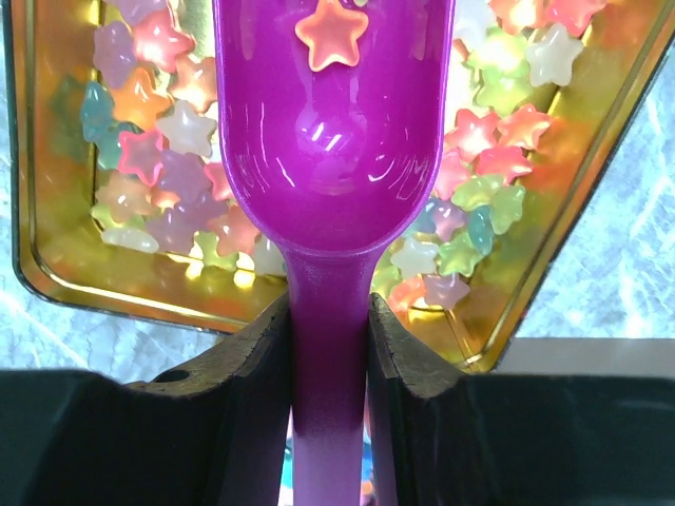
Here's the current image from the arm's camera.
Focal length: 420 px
### Is distance camera to pixel column 83, row 219 smaller than 10 centimeters?
[1] Yes
[2] No
[2]

### What's the range from the camera to pixel column 466, row 155?
[1] 17 centimeters
[2] 10 centimeters
[1]

### Estimate the true distance between pixel column 284, row 215 and pixel column 653, row 86.
[1] 16 centimeters
[2] 74 centimeters
[3] 35 centimeters
[1]

### please estimate depth for pixel column 627, row 439
[1] 1 centimeter
[2] 3 centimeters
[3] 6 centimeters
[2]

### Roughly how far is pixel column 117, row 148 from pixel column 371, row 39 in the actual scene?
[1] 11 centimeters
[2] 8 centimeters
[3] 5 centimeters
[1]

### Is pixel column 371, row 39 more in the foreground than pixel column 117, row 148?
[1] Yes
[2] No
[1]

### How far away does pixel column 653, row 86 sit from the point where this was shot?
[1] 12 centimeters
[2] 17 centimeters
[2]

### Could you estimate how far pixel column 284, row 215 is from the camera?
[1] 10 centimeters
[2] 22 centimeters
[1]

